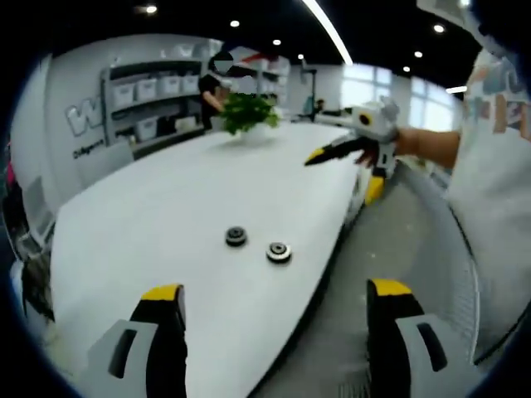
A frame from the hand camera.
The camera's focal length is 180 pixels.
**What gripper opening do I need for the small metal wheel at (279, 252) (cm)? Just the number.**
4.1

